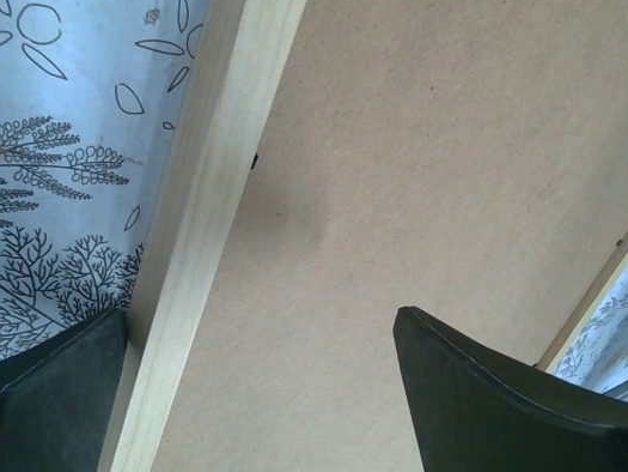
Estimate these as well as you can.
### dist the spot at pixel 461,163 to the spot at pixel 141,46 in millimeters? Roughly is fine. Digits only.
126

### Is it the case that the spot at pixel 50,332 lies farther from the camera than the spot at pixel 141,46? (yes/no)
yes

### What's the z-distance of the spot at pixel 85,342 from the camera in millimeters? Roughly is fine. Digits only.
111

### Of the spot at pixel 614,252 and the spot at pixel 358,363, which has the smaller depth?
spot at pixel 358,363

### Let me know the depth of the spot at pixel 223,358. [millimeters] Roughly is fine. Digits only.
173

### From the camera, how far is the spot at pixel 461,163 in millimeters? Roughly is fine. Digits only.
196

